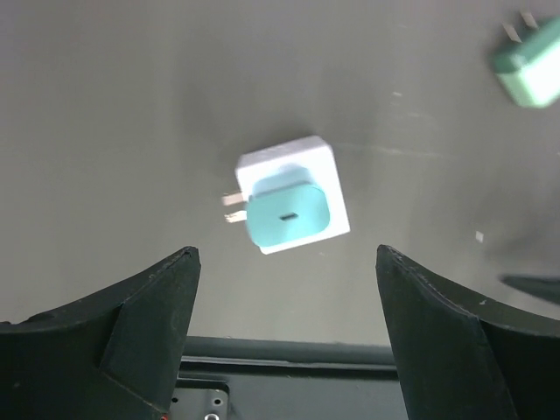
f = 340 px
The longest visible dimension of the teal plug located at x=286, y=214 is 42 millimetres.
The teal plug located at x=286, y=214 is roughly 28 millimetres across.
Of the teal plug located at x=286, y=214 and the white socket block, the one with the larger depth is the white socket block.
